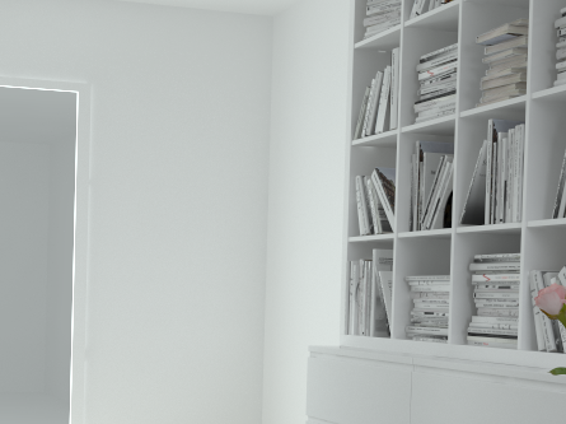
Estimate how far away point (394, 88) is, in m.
4.096
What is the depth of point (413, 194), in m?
4.075
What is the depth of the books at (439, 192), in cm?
403.9
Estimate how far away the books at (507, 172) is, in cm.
357.5
